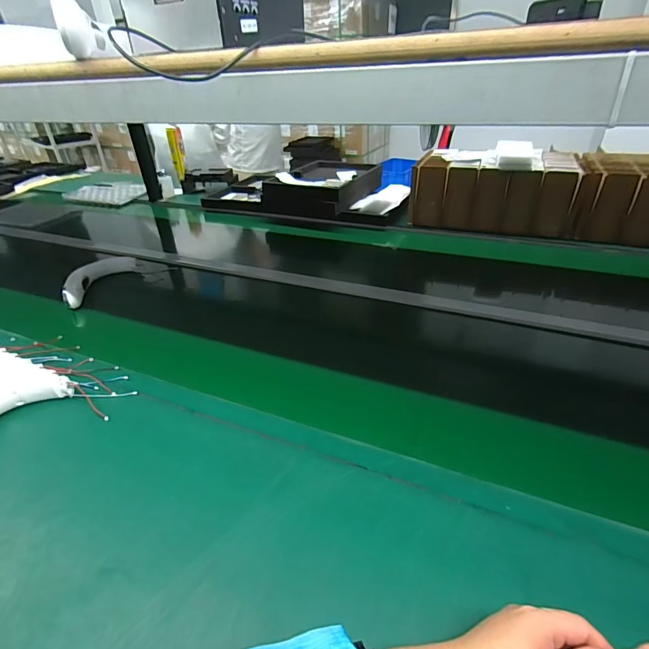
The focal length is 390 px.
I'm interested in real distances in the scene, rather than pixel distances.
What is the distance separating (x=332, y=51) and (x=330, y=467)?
0.448 m

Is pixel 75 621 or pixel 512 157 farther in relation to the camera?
pixel 512 157

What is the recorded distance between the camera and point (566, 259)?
1.168 meters

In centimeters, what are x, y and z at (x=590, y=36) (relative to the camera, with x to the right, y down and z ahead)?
(16.7, -18.0, 24.2)

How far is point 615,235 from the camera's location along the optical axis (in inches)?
43.02

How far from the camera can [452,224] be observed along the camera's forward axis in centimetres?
123.1

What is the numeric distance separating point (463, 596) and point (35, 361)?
73.9 centimetres

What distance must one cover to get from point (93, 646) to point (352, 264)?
124.9 centimetres

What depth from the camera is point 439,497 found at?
1.517 feet

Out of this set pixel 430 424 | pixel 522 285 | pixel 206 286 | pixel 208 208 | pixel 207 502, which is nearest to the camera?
pixel 207 502

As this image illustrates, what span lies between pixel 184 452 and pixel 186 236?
1.680 metres

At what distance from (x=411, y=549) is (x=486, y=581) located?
0.248 feet

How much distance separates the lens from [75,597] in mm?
392

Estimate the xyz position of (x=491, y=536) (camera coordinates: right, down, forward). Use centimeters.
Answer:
(18.2, 23.1, 42.0)

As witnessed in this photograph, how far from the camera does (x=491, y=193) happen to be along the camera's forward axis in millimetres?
1150

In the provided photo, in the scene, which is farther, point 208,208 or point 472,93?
point 208,208

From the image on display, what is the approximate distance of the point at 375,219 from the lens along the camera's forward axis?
1.286 m

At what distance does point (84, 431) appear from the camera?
1.872 ft

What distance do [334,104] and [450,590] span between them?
1.529 ft

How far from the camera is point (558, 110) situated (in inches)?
10.52

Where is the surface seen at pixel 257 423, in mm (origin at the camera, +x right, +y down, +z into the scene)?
(-99, 145, 569)

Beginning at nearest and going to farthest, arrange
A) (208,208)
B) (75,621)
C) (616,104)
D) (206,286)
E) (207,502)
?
(616,104), (75,621), (207,502), (208,208), (206,286)

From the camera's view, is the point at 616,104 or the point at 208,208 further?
the point at 208,208
